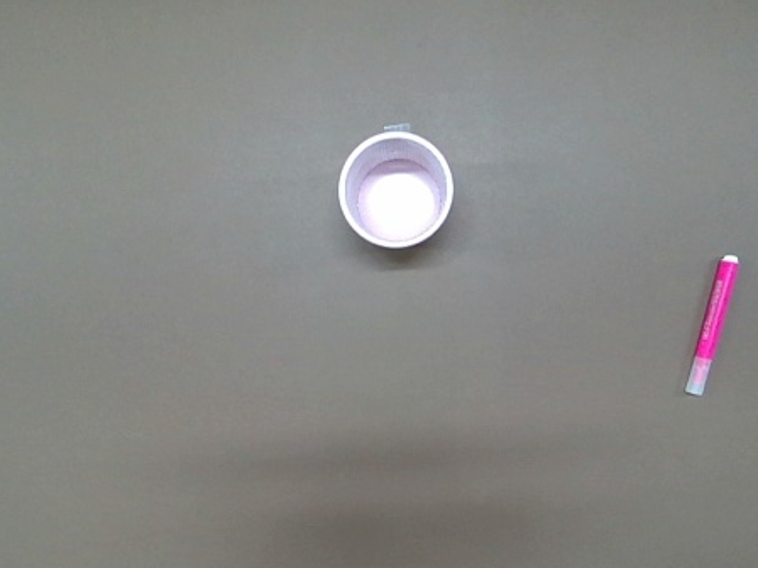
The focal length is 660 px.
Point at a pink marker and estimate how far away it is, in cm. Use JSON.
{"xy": [728, 267], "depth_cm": 59.1}
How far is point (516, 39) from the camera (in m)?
0.577
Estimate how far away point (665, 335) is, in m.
0.610
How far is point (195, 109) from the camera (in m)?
0.598
